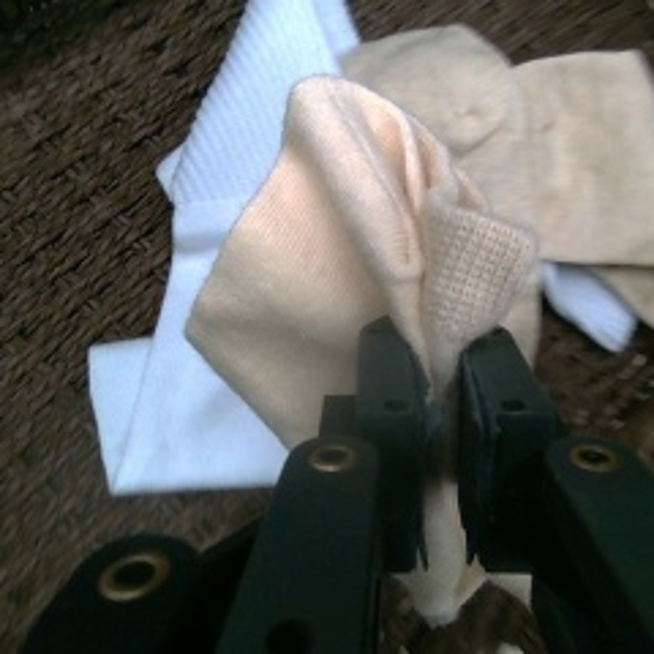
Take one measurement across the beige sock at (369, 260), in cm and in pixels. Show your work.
Actual size ≈ 6.7 cm
Edge pixels: (239, 391), (457, 173)
Apparent size = √((457 - 239)² + (391 - 173)²) = 308 px
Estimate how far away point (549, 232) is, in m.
0.224
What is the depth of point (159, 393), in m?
0.183
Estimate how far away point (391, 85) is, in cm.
20.0
